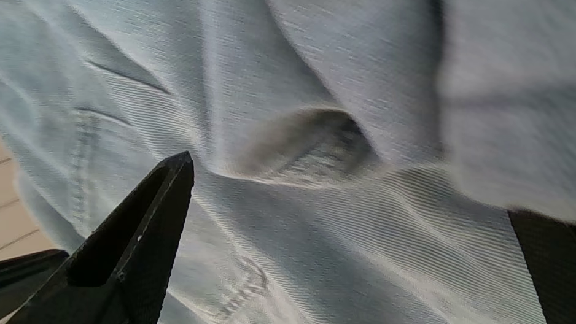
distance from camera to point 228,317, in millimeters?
About 275mm from the camera.

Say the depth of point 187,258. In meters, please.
0.257m.

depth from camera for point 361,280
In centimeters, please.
18.8cm from the camera.

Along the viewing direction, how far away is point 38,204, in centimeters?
That's 32.6cm.

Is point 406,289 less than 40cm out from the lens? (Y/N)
Y

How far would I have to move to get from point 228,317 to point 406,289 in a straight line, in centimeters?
Around 14.5cm, point to point.

